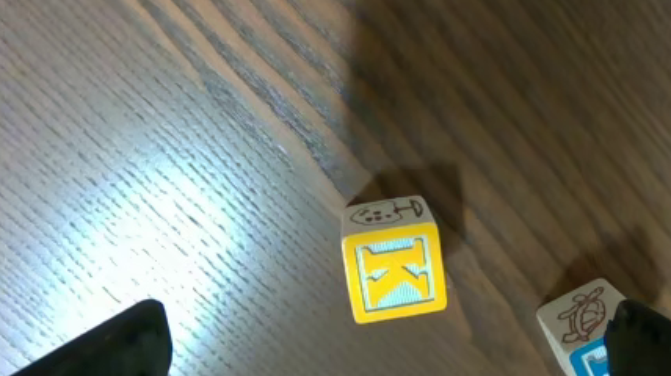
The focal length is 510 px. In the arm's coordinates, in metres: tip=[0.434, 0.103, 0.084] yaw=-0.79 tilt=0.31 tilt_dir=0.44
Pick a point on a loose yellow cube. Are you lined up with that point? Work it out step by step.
Loose yellow cube: at (394, 278)
Where the gripper would land: (360, 226)
Gap right in the picture ≈ 0.011 m
Gap up in the picture ≈ -0.016 m
Picture right, in the arm's axes = (cos(yaw), sin(yaw)) = (cos(-0.79), sin(-0.79)) = (0.704, -0.710)
Picture up, in the arm's axes = (-sin(yaw), cos(yaw)) = (0.710, 0.704)
Move = gap right × picture right + gap up × picture up = 0.011 × (0.704, -0.710) + (-0.016) × (0.710, 0.704) = (-0.004, -0.019) m
Goal = tip + move = (0.434, 0.103) + (-0.004, -0.019) = (0.430, 0.084) m
Distance to move = √((-0.004)² + (-0.019)²) = 0.019 m
Lined up (within 0.02 m)? 0.019 < 0.02, so yes
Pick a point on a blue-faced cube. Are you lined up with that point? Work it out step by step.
Blue-faced cube: at (588, 348)
Where the gripper would land: (360, 226)
Gap right in the picture ≈ 0.077 m
Gap up in the picture ≈ -0.043 m
Picture right, in the arm's axes = (cos(yaw), sin(yaw)) = (cos(-0.79), sin(-0.79)) = (0.704, -0.710)
Picture up, in the arm's axes = (-sin(yaw), cos(yaw)) = (0.710, 0.704)
Move = gap right × picture right + gap up × picture up = 0.077 × (0.704, -0.710) + (-0.043) × (0.710, 0.704) = (0.024, -0.085) m
Goal = tip + move = (0.434, 0.103) + (0.024, -0.085) = (0.458, 0.018) m
Distance to move = √(0.024² + (-0.085)²) = 0.088 m
Lined up (within 0.02 m)? 0.088 ≥ 0.02, so no
